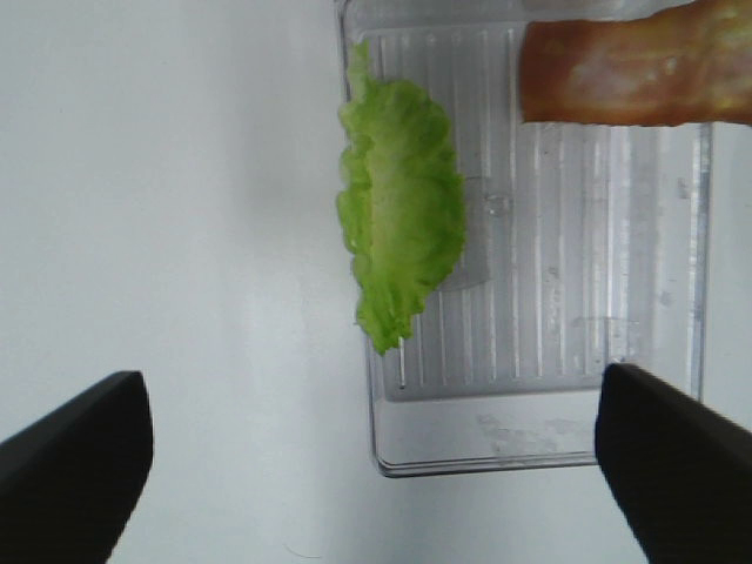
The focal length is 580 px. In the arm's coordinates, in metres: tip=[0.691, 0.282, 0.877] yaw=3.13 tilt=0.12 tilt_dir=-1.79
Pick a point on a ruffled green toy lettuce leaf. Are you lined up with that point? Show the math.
Ruffled green toy lettuce leaf: pixel (401, 206)
Spot straight below the gripper: (361, 264)
Error right in the picture ≈ 0.018 m
Error up in the picture ≈ 0.020 m
Picture right, in the arm's axes = (cos(yaw), sin(yaw)) = (cos(3.13), sin(3.13)) = (-1.000, 0.012)
Picture up, in the arm's axes = (-sin(yaw), cos(yaw)) = (-0.012, -1.000)
Move = error right * picture right + error up * picture up = 0.018 * (-1.000, 0.012) + 0.020 * (-0.012, -1.000) = (-0.018, -0.020) m
New position = tip + move = (0.691, 0.282) + (-0.018, -0.020) = (0.673, 0.262) m
Distance to move = sqrt((-0.018)^2 + (-0.020)^2) = 0.027 m
Lined up (within 0.02 m)? 0.027 >= 0.02, so no
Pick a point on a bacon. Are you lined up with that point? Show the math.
Bacon: pixel (672, 67)
Spot straight below the gripper: (361, 264)
Error right in the picture ≈ 0.118 m
Error up in the picture ≈ 0.078 m
Picture right, in the arm's axes = (cos(yaw), sin(yaw)) = (cos(3.13), sin(3.13)) = (-1.000, 0.012)
Picture up, in the arm's axes = (-sin(yaw), cos(yaw)) = (-0.012, -1.000)
Move = error right * picture right + error up * picture up = 0.118 * (-1.000, 0.012) + 0.078 * (-0.012, -1.000) = (-0.119, -0.077) m
New position = tip + move = (0.691, 0.282) + (-0.119, -0.077) = (0.572, 0.205) m
Distance to move = sqrt((-0.119)^2 + (-0.077)^2) = 0.142 m
Lined up (within 0.02 m)? 0.142 >= 0.02, so no
